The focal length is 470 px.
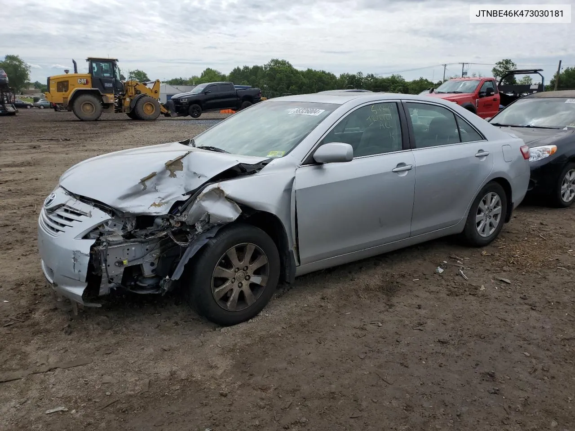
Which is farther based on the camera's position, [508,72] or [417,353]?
[508,72]

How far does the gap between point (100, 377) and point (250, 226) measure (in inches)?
54.2

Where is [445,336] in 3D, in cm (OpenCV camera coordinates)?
(114, 87, 338)

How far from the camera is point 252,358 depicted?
10.1ft

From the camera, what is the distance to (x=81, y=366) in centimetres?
297

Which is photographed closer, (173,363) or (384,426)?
(384,426)

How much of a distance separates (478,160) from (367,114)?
144 cm

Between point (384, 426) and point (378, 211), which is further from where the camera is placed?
point (378, 211)

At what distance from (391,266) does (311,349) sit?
175 cm

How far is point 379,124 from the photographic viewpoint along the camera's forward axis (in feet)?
13.9

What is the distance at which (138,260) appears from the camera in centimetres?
318

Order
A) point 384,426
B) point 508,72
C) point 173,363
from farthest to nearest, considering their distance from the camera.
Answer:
point 508,72 → point 173,363 → point 384,426

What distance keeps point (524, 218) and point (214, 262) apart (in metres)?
4.91

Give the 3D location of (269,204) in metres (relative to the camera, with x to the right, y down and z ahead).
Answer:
(-0.13, -0.08, 3.42)

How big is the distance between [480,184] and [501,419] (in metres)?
2.82

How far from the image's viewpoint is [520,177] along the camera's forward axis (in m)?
5.29

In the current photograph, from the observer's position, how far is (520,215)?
6562mm

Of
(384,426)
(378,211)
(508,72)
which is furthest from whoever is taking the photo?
(508,72)

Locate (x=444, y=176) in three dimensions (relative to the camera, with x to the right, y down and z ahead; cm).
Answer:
(150, -37, 449)

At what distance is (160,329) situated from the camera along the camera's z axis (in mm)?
3428

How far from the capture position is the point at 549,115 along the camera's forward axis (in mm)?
7762

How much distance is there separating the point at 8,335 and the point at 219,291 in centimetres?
150

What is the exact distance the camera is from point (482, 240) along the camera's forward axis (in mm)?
5090
